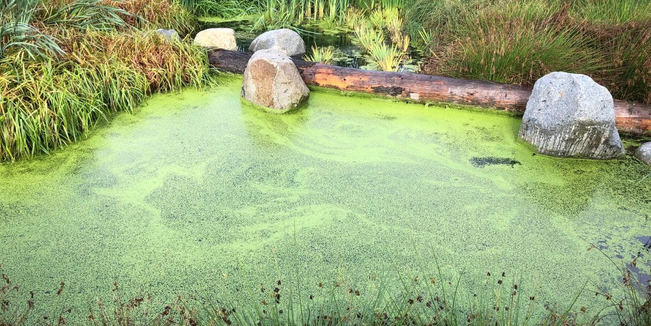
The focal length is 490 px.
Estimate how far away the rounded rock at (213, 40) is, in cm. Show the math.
Opposite edges: (194, 39), (237, 45)
Real size ≈ 39.9 cm
Size in the image = √((237 - 194)² + (45 - 39)²) = 43 px
Depth = focal length × real size / size in the image = 490 × 39.9 / 43 = 454.7 cm
